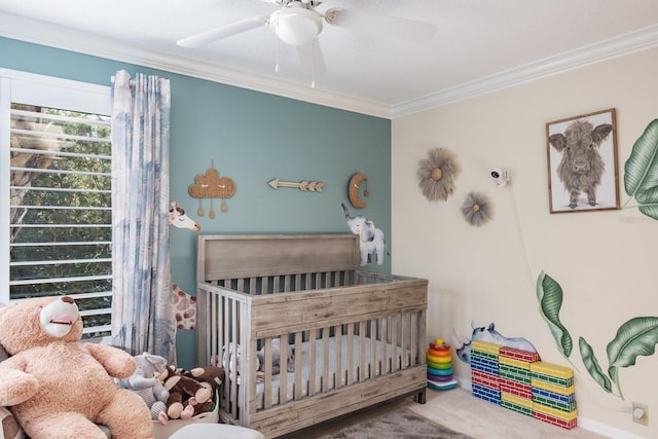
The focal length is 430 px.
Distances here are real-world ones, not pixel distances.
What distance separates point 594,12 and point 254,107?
2157 millimetres

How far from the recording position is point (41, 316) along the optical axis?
5.69ft

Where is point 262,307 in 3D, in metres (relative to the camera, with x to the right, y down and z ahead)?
(-0.35, 0.46, 2.25)

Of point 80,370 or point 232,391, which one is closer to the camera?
point 80,370

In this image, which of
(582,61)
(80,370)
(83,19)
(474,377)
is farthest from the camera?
(474,377)

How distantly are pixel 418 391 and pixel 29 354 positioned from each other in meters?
2.35

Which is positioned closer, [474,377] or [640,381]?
[640,381]

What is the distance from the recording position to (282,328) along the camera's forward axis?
2328mm

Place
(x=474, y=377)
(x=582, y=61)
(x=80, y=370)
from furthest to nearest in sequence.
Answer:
(x=474, y=377) > (x=582, y=61) > (x=80, y=370)

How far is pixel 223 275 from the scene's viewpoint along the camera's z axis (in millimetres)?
2947

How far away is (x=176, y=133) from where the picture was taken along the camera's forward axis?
111 inches

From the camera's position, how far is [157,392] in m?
2.19

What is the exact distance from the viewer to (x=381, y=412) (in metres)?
2.90

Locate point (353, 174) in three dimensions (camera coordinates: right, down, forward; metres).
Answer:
(0.21, -0.40, 3.79)

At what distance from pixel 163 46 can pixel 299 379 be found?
7.05ft

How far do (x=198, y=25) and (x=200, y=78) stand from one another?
62 cm

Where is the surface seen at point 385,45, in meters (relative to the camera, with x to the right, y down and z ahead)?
(0.34, -1.05, 2.59)

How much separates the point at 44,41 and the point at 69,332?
1647 mm

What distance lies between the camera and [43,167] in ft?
7.84

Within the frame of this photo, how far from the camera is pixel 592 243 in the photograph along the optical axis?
2.70 m

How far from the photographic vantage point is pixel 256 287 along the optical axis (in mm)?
3189

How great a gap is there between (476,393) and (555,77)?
2297 millimetres

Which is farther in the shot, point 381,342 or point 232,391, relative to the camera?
point 381,342
